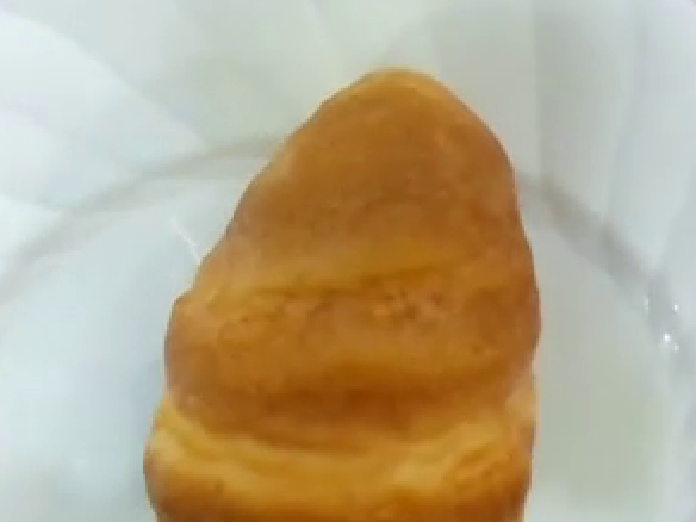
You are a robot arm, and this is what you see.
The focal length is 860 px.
**Question:** Find the distance between pixel (x=389, y=87) and the camera.
[A] 6.1 cm
[B] 27.6 cm
[C] 16.7 cm
[D] 10.1 cm
**Answer:** D

**Question:** What's the distance between pixel (x=177, y=415) and pixel (x=213, y=318)?
**Answer:** 1.3 cm.

**Question:** Does the gap between the lens and pixel (x=518, y=94) exceed 30 cm?
[A] Yes
[B] No
**Answer:** B

**Question:** At what distance from the camera does pixel (x=213, y=318) appear?
[A] 19.4 cm
[B] 2.2 cm
[C] 9.4 cm
[D] 4.6 cm
**Answer:** C

**Question:** How much depth separates pixel (x=177, y=415) from pixel (x=575, y=179)?
[A] 3.3 cm
[B] 0.7 cm
[C] 1.5 cm
**Answer:** A

**Question:** Tell me how far it is between pixel (x=518, y=94) and pixel (x=575, y=179).
**Answer:** 1.7 cm.

**Question:** Pixel (x=20, y=182) from pixel (x=389, y=87), distance?
[A] 6.1 cm
[B] 2.9 cm
[C] 8.9 cm
[D] 4.2 cm
**Answer:** A

**Question:** Give me the range from the camera to pixel (x=41, y=227).
[A] 12.9 cm
[B] 26.0 cm
[C] 9.1 cm
[D] 18.4 cm
**Answer:** A

